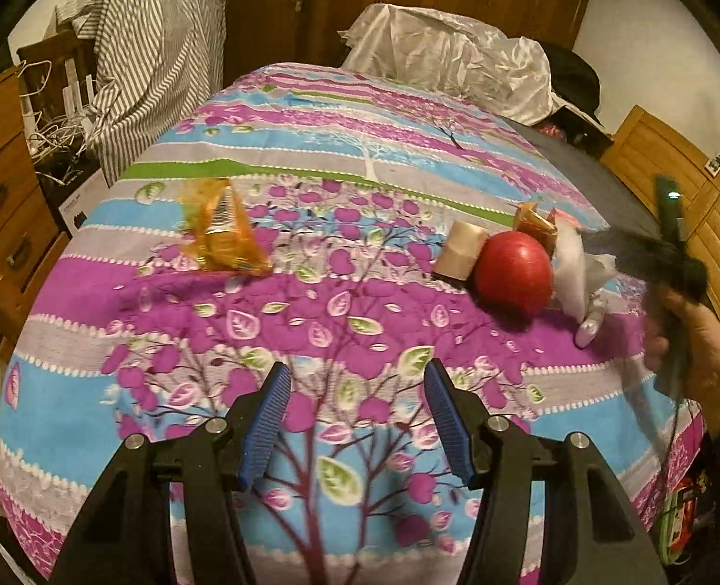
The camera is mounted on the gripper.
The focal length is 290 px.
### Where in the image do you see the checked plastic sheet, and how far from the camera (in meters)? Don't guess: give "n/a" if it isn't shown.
n/a

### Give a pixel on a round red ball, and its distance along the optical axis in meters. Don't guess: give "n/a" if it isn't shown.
(515, 273), 0.205 m

